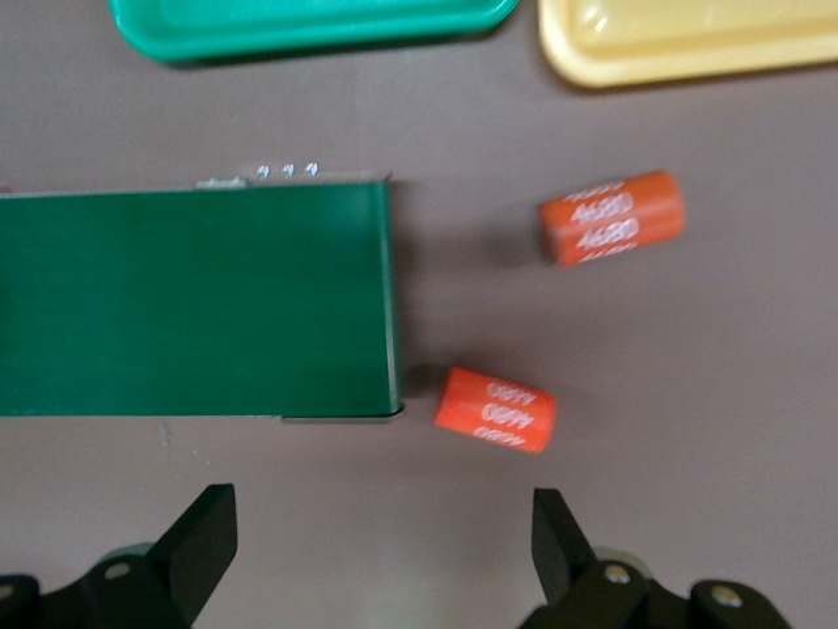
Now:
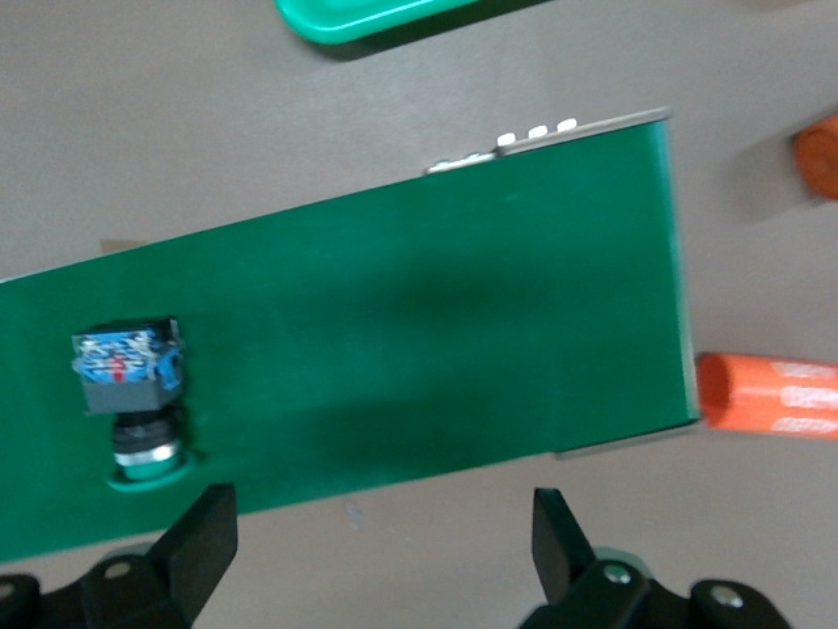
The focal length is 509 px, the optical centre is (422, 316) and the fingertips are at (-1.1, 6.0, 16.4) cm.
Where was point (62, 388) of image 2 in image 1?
out of view
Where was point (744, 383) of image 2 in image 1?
[457, 395]
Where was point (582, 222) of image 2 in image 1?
[308, 249]
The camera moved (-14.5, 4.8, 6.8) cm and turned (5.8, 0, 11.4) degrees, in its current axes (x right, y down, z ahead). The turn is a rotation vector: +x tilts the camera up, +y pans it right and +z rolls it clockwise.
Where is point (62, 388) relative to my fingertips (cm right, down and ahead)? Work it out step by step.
Same point in image 1: out of view, so can't triangulate
Depth ~ 25.7 cm
Right of the camera ~ -18.4 cm
Down from the camera ~ 3.7 cm
From the fingertips = (right, down, depth) - fingertips = (-18.4, 3.7, 25.7) - (-1.1, 6.0, 16.4) = (-17.3, -2.3, 9.3) cm
Between the fingers? no
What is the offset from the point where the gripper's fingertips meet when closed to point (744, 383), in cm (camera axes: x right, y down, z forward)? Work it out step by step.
Same point in image 1: (457, 395)
Lens distortion: small
Corrected for the turn = (457, 395) rotated by (-5.8, 0, -11.4) degrees = (478, 440)
Shift in x = 478 - 744 = -266 px
Pixels from centre = 478 - 422 = 56 px
Depth = (focal length * move right - pixels from centre * move ahead) / shift = (509 * (-14.5) - 56 * 6.8) / (-266) = (-7380.5 - 380.8) / (-266) = -7761.3 / (-266) = 29.2 cm
Right of the camera ~ 18.7 cm
Down from the camera ~ 3.9 cm
From the fingertips = (right, down, depth) - fingertips = (18.7, 3.9, 29.2) - (-1.1, 6.0, 16.4) = (19.8, -2.1, 12.8) cm
Between the fingers? no
